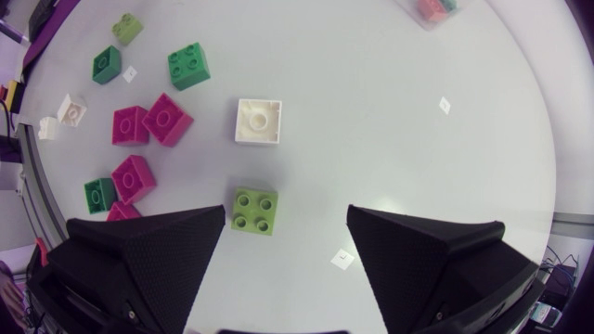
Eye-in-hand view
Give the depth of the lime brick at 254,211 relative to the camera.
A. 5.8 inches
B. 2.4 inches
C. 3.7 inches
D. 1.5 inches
A.
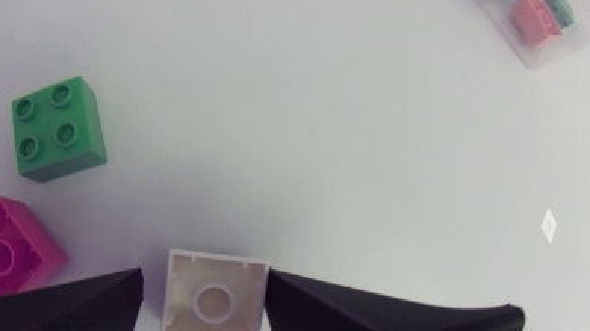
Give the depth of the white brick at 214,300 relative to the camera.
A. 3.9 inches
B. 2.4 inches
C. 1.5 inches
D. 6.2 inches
A.
